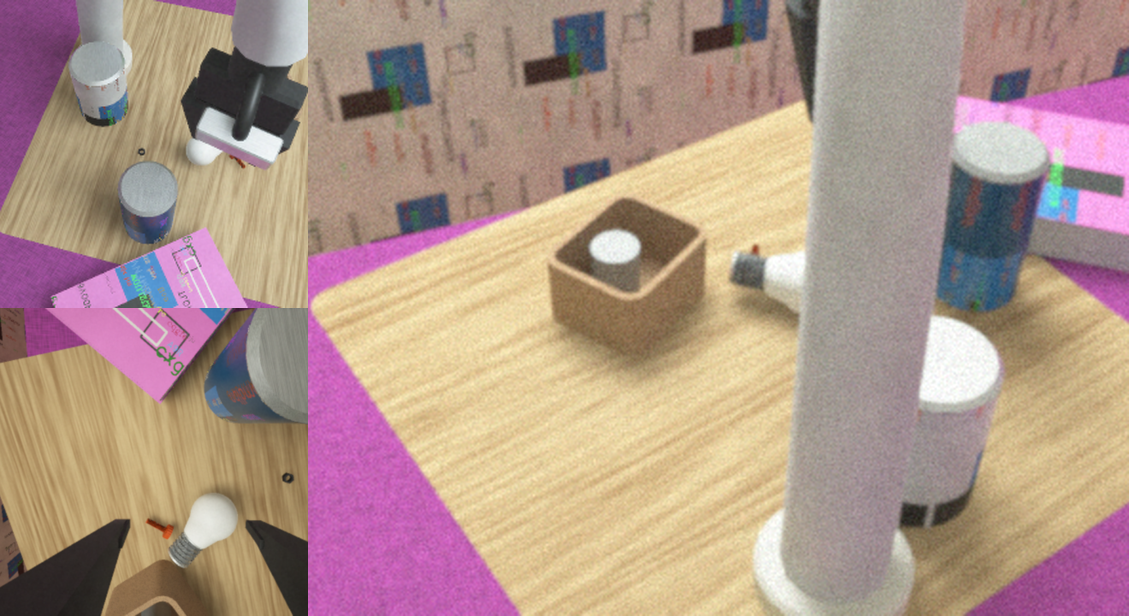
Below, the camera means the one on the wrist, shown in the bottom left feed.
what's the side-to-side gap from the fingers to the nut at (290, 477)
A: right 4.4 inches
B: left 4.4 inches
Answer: A
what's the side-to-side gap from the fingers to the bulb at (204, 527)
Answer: right 0.8 inches
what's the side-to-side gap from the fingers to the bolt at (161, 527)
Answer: left 0.8 inches
